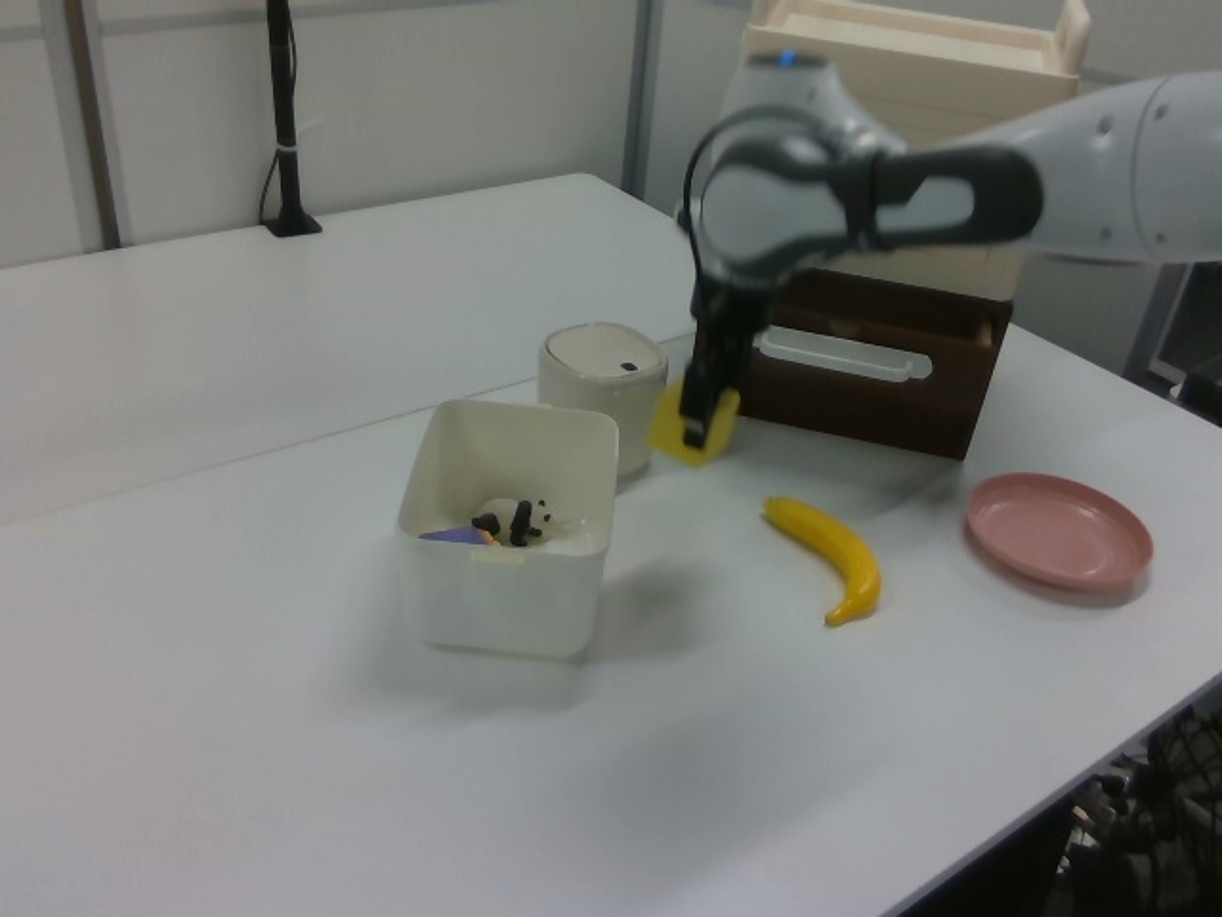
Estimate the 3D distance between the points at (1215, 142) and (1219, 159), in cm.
1.0
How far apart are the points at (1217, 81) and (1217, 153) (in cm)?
5.1
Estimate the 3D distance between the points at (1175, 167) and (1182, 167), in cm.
0.4
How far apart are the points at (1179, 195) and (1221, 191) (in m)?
0.02
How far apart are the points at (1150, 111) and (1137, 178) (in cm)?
3.9
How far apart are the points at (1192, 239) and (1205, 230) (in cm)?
1.1
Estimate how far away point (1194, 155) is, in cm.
63.7
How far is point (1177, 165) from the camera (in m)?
0.64
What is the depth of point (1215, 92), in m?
0.64
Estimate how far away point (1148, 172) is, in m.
0.66
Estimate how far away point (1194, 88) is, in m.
0.65
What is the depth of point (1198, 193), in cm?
64.0
